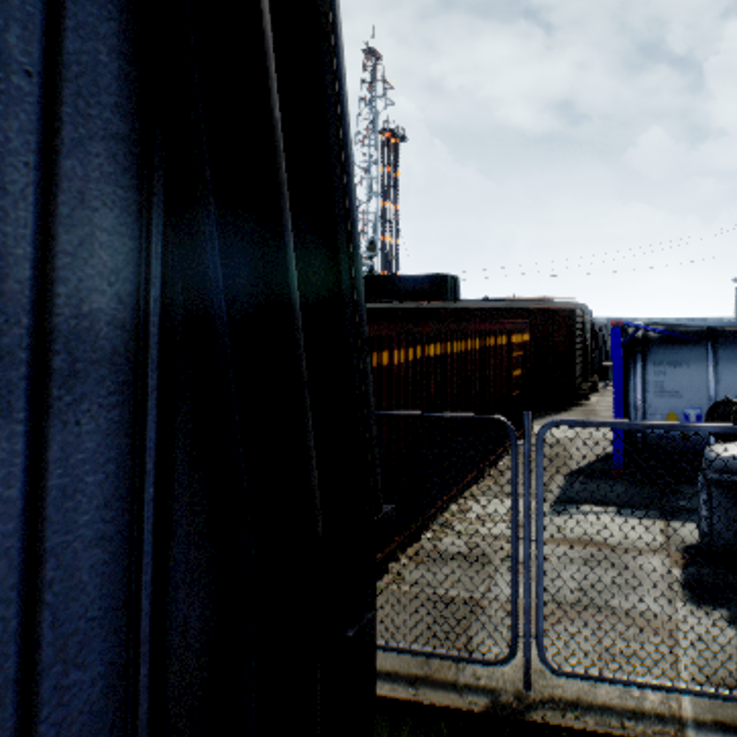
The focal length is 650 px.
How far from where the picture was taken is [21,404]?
1956 millimetres

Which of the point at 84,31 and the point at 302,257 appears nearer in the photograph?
the point at 84,31

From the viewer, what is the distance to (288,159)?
284cm

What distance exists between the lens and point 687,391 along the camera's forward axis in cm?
1172

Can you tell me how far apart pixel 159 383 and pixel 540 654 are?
171 inches

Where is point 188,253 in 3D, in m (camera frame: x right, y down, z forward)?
(-0.63, -0.44, 2.44)

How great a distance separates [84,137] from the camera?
2053 millimetres

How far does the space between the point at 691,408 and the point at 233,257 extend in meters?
11.2

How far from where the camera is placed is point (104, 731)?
233cm

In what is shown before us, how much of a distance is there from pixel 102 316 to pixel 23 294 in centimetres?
28

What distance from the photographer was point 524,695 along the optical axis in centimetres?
545

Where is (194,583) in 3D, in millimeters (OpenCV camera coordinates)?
(-612, 766, 2677)

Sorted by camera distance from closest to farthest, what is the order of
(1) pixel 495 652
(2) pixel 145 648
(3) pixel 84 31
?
(3) pixel 84 31
(2) pixel 145 648
(1) pixel 495 652

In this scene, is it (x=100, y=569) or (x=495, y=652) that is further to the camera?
(x=495, y=652)

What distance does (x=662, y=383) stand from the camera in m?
11.9

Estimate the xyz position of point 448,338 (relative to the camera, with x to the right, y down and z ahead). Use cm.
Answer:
(136, -54, 1041)

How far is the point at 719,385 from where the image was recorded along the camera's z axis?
1148 cm

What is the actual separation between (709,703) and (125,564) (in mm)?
4849

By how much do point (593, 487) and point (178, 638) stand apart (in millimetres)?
10250

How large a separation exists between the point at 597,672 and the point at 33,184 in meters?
5.26

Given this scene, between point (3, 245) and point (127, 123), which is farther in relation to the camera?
point (127, 123)

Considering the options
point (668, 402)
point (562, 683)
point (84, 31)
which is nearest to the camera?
point (84, 31)

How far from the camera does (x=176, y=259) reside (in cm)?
245
